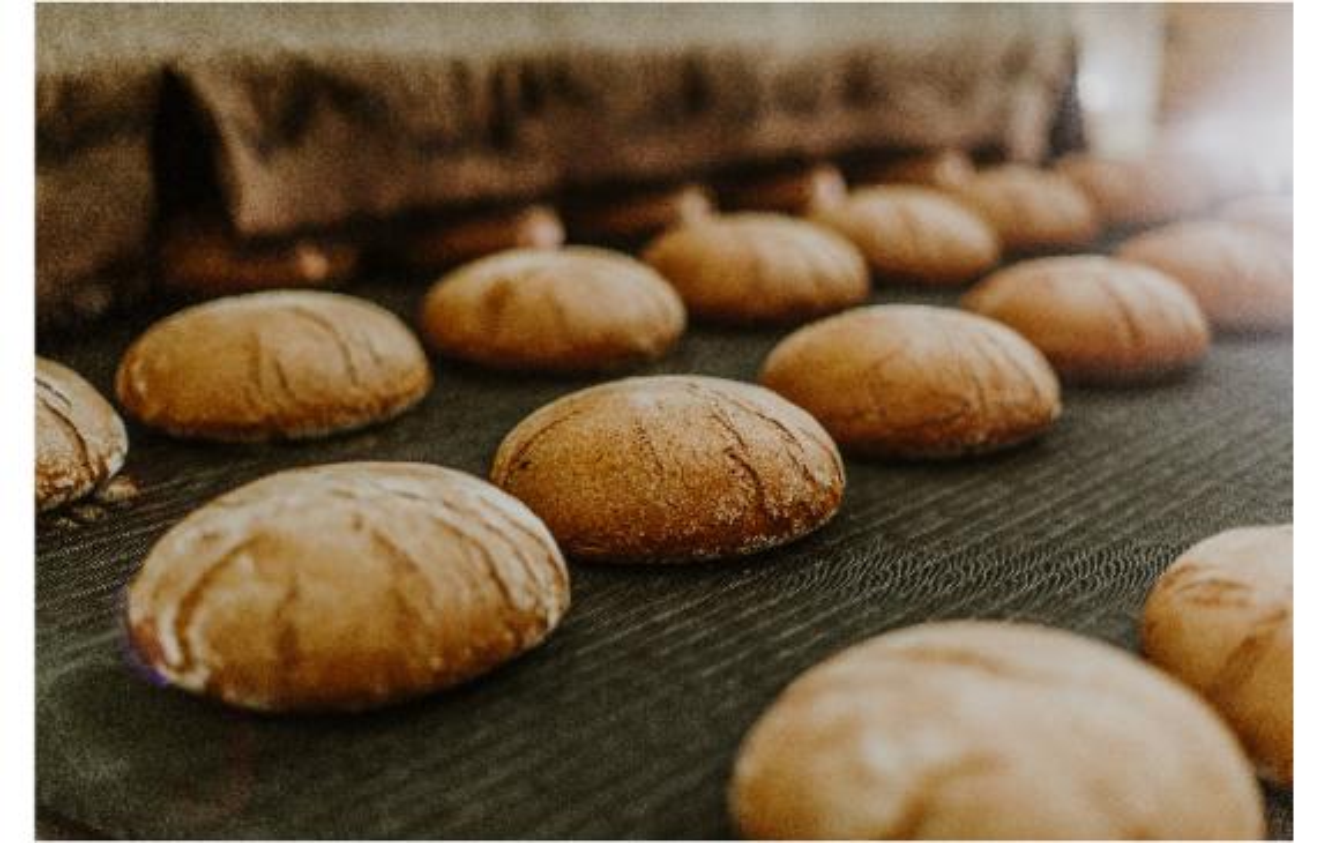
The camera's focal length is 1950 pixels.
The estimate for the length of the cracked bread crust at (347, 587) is 0.192 meters.
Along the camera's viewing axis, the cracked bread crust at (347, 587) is 0.852 meters out.
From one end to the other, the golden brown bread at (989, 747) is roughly 0.183 meters.
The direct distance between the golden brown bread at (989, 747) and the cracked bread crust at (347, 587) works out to 0.297 meters.
